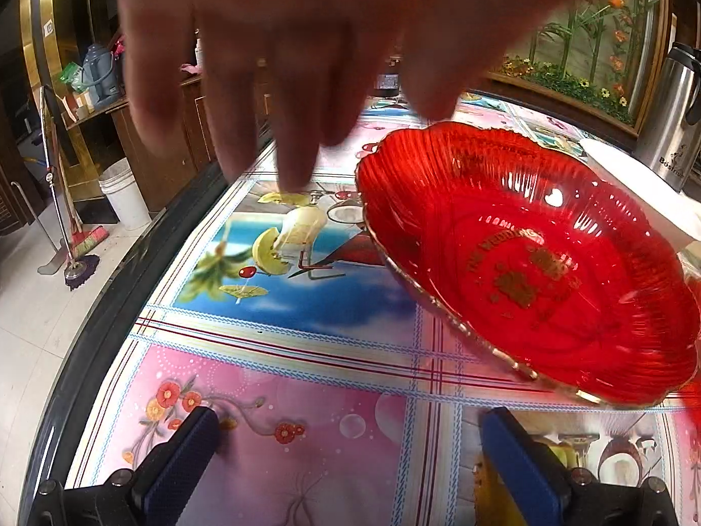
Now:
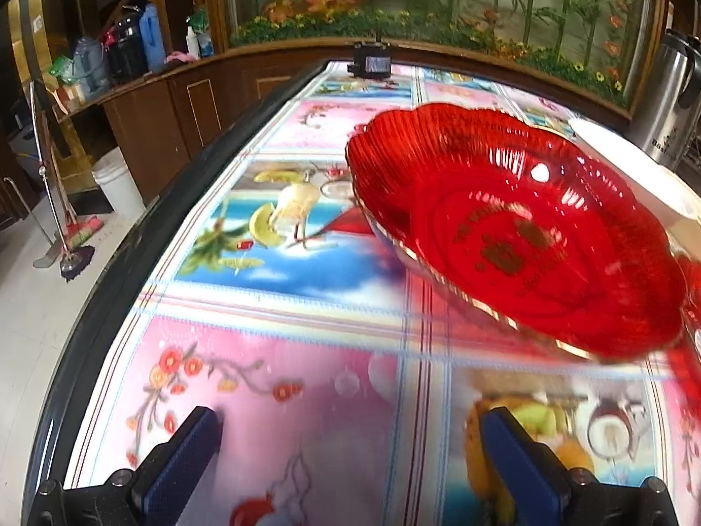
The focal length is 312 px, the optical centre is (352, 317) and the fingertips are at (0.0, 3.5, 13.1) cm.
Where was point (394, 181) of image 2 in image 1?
[403, 205]
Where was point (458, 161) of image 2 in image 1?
[470, 184]
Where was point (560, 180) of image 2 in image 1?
[573, 204]
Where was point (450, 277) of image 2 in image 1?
[461, 309]
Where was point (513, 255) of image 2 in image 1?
[525, 284]
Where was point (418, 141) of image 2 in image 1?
[429, 163]
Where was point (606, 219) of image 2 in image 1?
[620, 245]
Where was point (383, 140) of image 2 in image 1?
[393, 162]
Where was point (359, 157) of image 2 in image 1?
[368, 179]
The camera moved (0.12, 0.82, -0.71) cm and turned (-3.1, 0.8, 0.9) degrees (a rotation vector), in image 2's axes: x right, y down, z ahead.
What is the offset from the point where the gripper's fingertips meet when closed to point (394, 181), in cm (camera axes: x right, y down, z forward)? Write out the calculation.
Same point in image 1: (403, 205)
Lens distortion: small
With the camera's turn undone = (403, 205) rotated by (3.1, -0.8, -0.9) degrees = (398, 185)
Parallax in x = 398 - 394 = 4 px, too small to triangulate
Depth by eye ≈ 17.1 cm
Right of the camera ≈ 2.5 cm
Down from the camera ≈ -8.1 cm
Offset = (right, down, depth) - fingertips = (2.5, -8.1, 17.1) - (0.0, 3.5, 13.1) = (2.5, -11.6, 4.0) cm
Would closing now pinch that exact spot? no
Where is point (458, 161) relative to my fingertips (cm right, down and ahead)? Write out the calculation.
Same point in image 1: (470, 184)
Lens distortion: too large to triangulate
Depth by eye ≈ 19.3 cm
Right of the camera ≈ 7.6 cm
Down from the camera ≈ -11.2 cm
Offset = (right, down, depth) - fingertips = (7.6, -11.2, 19.3) - (0.0, 3.5, 13.1) = (7.6, -14.7, 6.2) cm
Would closing now pinch that exact spot? no
